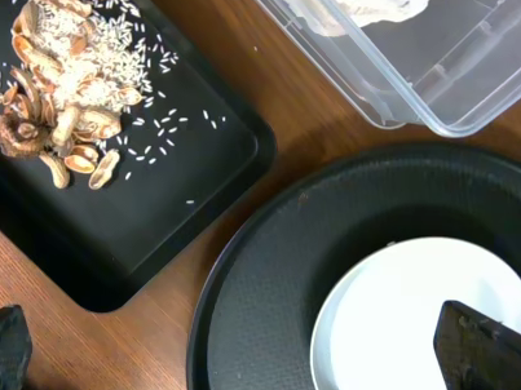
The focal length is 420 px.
how much to nudge the hand left or right for the black tray @ 101,236
(Unit: inches) Positive means left.
Answer: +4.2
How far does the hand need to go straight ahead to be even with the black tray @ 101,236, in inches?
Answer: 8.2
